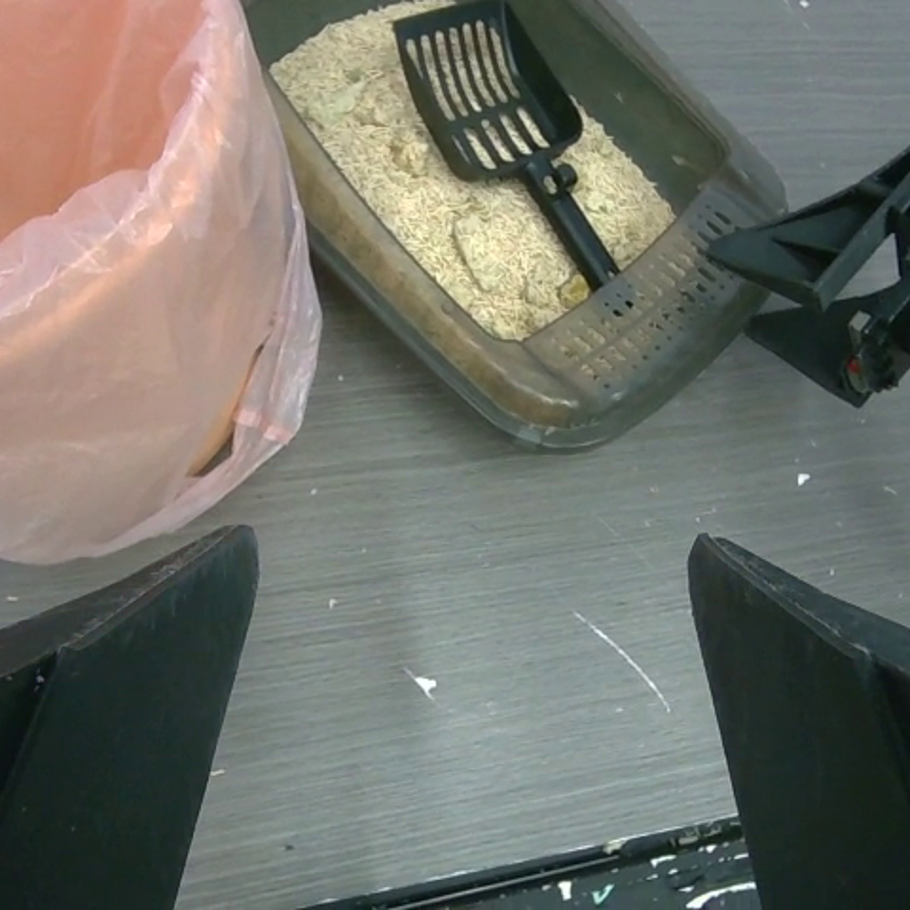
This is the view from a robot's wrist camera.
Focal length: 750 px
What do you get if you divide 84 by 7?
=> 84 divided by 7 is 12.
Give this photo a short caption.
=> Litter tray beside a bag-lined bin
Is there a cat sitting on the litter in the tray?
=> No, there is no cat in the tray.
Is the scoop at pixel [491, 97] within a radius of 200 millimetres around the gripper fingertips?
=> no
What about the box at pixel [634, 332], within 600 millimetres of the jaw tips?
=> yes
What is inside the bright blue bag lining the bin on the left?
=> The bag is pink, and it looks empty.
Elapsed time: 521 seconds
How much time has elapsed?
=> 521 seconds have elapsed.
